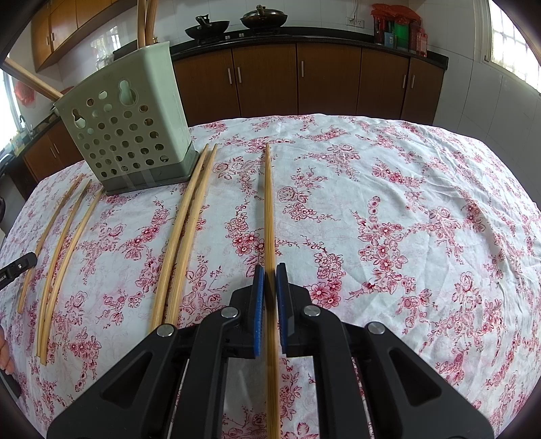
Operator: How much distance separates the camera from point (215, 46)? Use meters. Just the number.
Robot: 0.828
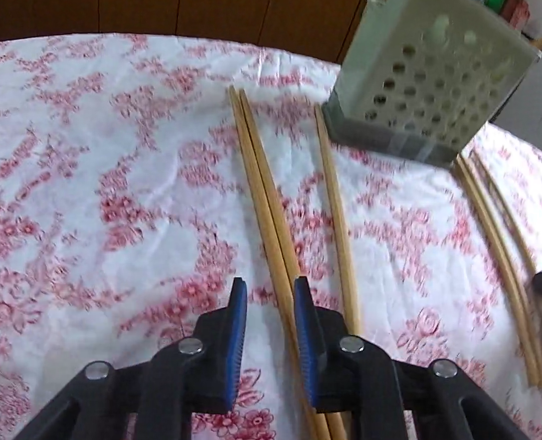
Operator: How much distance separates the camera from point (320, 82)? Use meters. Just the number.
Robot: 0.264
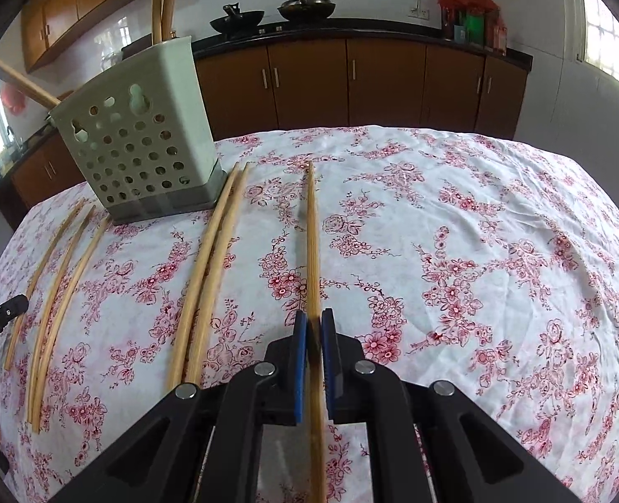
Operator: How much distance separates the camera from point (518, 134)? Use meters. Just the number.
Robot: 1.083
